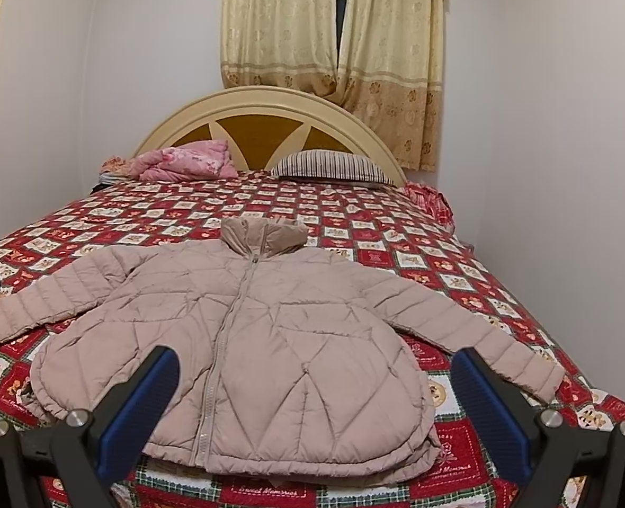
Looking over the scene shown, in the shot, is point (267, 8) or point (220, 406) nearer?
point (220, 406)

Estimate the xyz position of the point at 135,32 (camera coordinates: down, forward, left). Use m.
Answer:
(-1.482, 1.540, 1.179)

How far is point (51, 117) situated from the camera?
139.3 cm

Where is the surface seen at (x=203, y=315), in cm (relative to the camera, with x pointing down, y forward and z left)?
(7.6, 37.8, 13.4)

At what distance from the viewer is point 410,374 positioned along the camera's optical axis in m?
0.295

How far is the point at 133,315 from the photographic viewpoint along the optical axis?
0.366 metres

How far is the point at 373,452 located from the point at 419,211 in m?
1.249

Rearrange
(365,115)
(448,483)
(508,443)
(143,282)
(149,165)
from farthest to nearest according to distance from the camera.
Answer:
(365,115), (149,165), (143,282), (448,483), (508,443)

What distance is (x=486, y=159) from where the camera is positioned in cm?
187.4

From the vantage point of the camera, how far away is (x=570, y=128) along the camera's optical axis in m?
1.049

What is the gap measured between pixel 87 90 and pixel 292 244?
212.2 cm

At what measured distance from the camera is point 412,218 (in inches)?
45.50

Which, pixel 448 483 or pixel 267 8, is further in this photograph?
pixel 267 8

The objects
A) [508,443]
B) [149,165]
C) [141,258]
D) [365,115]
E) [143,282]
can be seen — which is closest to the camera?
[508,443]

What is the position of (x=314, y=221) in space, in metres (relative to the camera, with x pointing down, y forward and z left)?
(-0.101, 0.990, -0.006)

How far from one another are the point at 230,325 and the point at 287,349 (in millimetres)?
83

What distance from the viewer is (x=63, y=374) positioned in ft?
0.818

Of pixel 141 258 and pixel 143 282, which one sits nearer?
pixel 143 282

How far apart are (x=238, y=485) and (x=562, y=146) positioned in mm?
1693

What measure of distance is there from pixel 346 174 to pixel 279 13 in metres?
1.116

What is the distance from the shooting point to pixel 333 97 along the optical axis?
175.4cm

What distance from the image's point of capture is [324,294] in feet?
1.422

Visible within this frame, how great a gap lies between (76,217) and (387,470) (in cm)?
114.1
